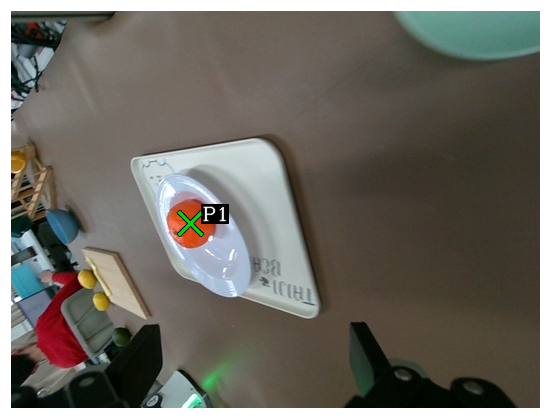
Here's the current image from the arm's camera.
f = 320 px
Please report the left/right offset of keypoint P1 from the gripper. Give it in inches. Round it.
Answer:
From here, 5 inches to the left.
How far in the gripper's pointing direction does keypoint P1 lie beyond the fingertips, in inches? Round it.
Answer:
About 13 inches along the axis.
